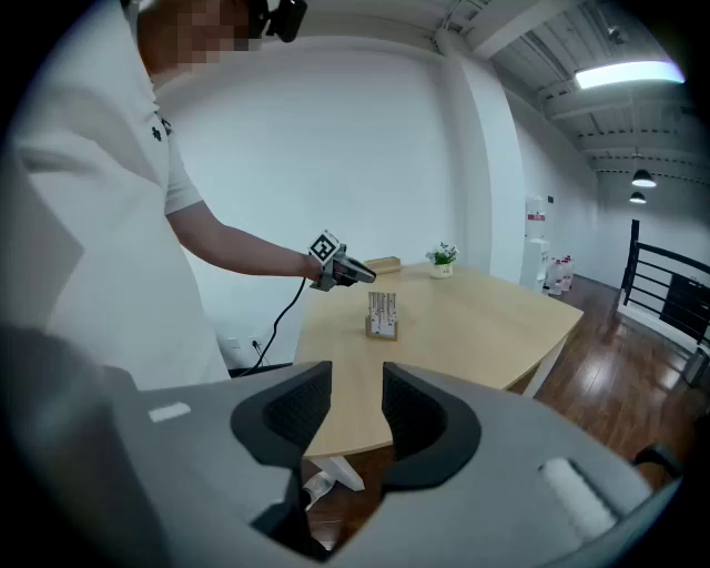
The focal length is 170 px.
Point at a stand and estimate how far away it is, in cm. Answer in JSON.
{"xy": [383, 316], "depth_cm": 47.9}
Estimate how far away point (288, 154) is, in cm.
86.3
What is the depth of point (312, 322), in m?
0.61
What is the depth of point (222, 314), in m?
1.08
